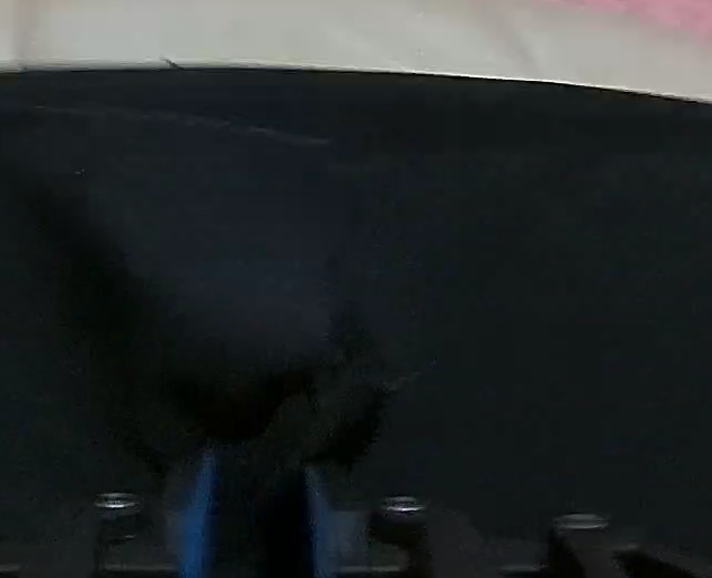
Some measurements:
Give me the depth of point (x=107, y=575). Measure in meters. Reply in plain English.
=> Approximately 0.087 meters.
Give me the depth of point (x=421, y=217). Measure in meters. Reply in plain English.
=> Looks like 0.227 meters.
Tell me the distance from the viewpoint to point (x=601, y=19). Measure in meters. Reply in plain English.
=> Point (x=601, y=19) sits about 0.383 meters away.
